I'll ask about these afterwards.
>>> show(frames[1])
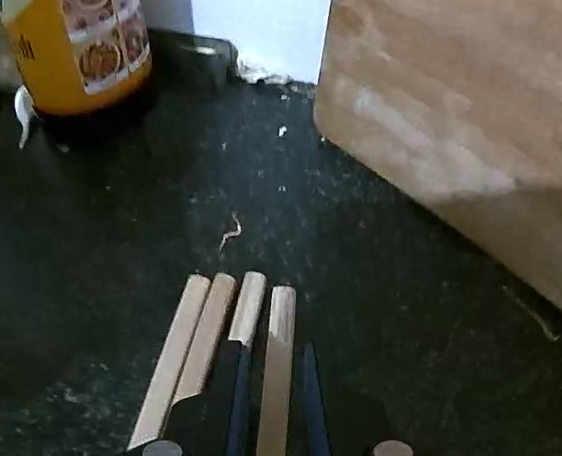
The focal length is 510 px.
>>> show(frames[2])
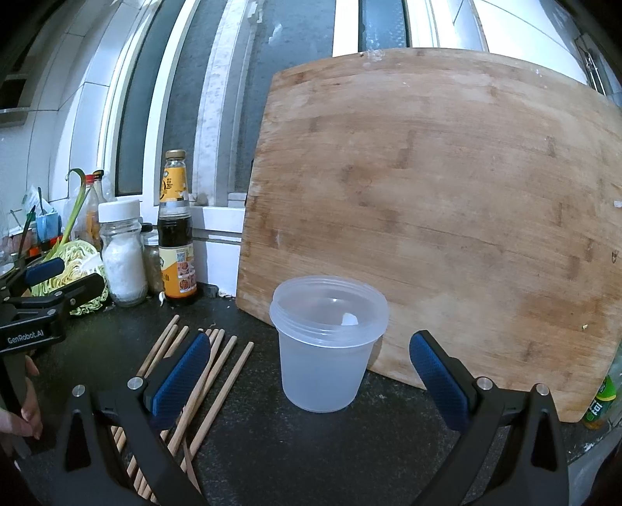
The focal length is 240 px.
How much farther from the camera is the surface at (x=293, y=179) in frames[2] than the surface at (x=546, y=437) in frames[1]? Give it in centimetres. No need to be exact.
16 centimetres.

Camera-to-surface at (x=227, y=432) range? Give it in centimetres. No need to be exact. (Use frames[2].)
Approximately 15 centimetres.

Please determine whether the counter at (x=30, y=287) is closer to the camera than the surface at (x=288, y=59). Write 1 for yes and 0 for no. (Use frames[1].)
1

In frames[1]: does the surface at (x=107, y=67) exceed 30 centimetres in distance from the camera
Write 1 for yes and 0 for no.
0

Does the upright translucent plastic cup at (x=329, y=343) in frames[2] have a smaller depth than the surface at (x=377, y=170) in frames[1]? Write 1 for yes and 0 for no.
1

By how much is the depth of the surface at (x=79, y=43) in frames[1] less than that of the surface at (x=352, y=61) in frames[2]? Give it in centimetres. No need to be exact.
5 centimetres.

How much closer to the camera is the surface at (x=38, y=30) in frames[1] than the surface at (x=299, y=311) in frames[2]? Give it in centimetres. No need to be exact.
5 centimetres.

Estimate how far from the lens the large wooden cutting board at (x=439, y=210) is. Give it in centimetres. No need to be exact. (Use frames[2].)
Approximately 19 centimetres.

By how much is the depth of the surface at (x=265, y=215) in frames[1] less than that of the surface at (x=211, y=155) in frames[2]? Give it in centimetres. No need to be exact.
19 centimetres.

